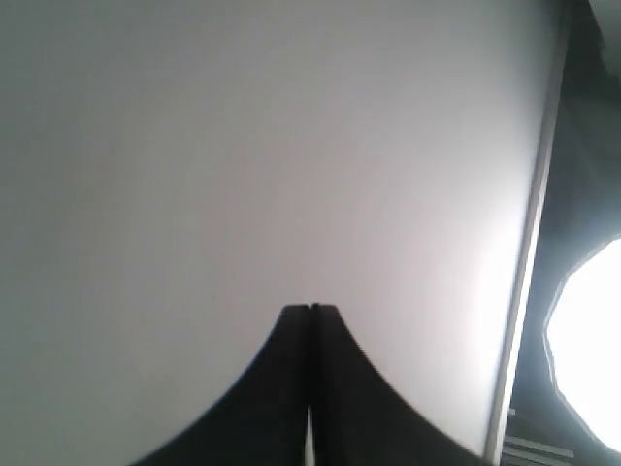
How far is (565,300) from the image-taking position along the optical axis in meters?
0.947

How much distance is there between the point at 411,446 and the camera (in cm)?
6.3

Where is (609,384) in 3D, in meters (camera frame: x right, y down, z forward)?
(0.497, 0.286, 0.795)

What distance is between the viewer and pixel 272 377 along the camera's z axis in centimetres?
8.2

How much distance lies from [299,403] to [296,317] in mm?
28

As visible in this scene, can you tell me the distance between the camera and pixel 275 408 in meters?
0.072

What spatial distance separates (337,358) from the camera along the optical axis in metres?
0.088

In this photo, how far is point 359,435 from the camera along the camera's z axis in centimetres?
6.5

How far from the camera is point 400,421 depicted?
6.9cm

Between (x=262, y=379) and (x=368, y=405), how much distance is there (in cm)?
1.8

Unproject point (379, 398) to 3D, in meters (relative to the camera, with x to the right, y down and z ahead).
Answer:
(0.011, 0.030, 0.076)

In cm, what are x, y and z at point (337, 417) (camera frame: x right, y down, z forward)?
(0.4, 3.0, 7.1)

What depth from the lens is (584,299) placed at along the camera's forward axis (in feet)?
2.943

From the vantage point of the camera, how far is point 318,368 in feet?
0.292
